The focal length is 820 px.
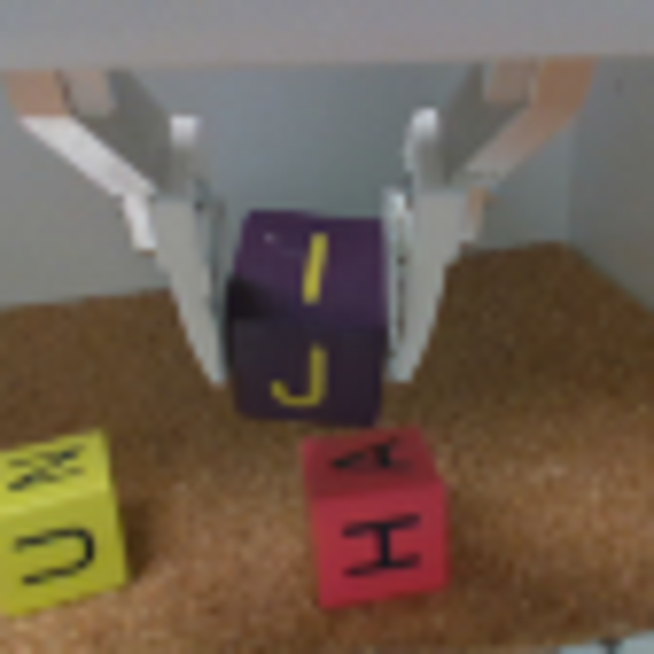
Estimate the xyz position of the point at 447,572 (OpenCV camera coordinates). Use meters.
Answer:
(0.030, 0.066, 0.221)

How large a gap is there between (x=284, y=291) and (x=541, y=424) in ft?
0.486

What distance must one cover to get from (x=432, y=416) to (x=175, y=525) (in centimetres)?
10.3

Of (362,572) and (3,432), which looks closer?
(362,572)

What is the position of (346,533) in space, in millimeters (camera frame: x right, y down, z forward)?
(3, 53, 210)

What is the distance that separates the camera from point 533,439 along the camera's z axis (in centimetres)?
28.7

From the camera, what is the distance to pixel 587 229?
0.448 m

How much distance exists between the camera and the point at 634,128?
1.268ft

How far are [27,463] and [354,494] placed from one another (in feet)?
0.314

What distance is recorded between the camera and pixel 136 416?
0.325m

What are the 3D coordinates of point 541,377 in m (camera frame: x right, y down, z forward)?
(0.082, 0.020, 0.328)

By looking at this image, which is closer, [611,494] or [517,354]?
[611,494]

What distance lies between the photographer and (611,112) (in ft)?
1.341

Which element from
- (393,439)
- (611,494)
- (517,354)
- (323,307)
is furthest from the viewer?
(517,354)

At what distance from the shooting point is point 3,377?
0.367m

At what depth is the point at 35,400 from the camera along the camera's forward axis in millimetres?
344

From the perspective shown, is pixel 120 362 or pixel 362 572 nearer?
pixel 362 572

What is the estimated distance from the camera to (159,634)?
216 mm

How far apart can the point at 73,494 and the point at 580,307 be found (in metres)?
0.256

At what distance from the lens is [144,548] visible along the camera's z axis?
24.9 centimetres

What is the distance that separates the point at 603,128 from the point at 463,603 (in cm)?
28.5

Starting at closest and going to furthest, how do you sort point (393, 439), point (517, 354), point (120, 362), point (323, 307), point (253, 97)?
point (323, 307), point (393, 439), point (517, 354), point (120, 362), point (253, 97)
